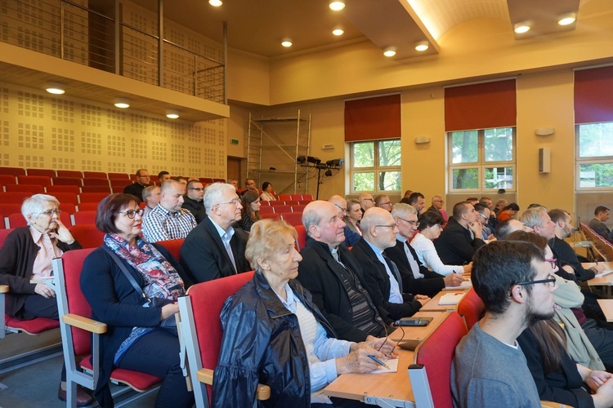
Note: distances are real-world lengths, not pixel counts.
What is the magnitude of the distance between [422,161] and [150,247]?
30.5ft

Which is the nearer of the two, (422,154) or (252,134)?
(422,154)

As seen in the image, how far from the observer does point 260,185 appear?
13.0 m

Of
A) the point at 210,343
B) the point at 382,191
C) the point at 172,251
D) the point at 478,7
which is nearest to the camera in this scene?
the point at 210,343

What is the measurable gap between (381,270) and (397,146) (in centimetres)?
913

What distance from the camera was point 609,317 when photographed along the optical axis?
2.15 metres

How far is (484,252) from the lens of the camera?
1.36 metres

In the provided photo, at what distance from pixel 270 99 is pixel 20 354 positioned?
1076 cm

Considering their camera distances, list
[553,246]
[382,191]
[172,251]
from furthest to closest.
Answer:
[382,191], [553,246], [172,251]

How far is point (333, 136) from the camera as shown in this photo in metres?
12.0

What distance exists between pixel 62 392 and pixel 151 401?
0.47 m

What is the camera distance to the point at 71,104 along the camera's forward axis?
27.1 feet

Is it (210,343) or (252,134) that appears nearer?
(210,343)

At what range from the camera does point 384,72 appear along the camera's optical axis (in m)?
10.6

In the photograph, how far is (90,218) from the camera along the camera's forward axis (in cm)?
393

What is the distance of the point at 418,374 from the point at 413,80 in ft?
33.3

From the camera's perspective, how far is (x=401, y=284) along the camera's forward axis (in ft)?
9.46

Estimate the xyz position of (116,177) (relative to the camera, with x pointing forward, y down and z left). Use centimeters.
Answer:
(853, -54, 387)

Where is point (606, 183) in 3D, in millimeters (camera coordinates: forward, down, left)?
(8984, -446, -6417)

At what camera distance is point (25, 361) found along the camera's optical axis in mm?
2660

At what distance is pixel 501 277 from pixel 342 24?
1003 centimetres

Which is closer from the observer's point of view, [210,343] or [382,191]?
[210,343]

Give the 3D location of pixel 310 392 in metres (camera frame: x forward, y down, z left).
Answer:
(1.45, 0.65, -0.01)
